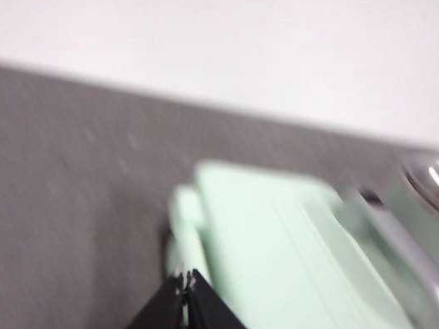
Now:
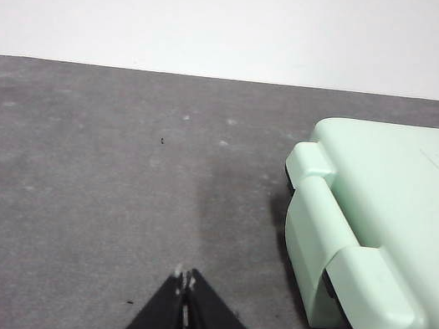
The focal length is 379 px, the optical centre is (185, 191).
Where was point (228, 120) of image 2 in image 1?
[131, 140]
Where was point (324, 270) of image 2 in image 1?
hidden
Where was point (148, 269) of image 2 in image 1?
[42, 309]
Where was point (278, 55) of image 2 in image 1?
[181, 71]
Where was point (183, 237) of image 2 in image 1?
[78, 272]
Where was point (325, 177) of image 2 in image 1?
[197, 226]
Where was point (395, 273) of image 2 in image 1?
hidden
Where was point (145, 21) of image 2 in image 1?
[49, 26]
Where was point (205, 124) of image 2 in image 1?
[108, 143]
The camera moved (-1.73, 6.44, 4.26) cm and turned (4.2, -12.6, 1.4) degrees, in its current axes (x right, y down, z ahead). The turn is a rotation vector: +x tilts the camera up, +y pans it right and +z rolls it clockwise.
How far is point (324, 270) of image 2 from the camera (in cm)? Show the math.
Same point in image 1: hidden, so can't triangulate
Depth by eye ~ 21.7 cm
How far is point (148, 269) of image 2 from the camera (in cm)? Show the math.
Same point in image 1: (42, 309)
Lens distortion: small
Corrected for the turn = (42, 309) rotated by (-4.2, 12.6, -1.4) degrees = (132, 335)
Disparity in y = 335 - 269 = 66 px
Pixels from centre = 335 - 191 = 144 px
Depth = (focal length * move down - pixels from centre * move ahead) / disparity = (379 * 6.44 - 144 * 4.26) / 66 = (2440.76 - 613.44) / 66 = 1827.32 / 66 = 27.7 cm
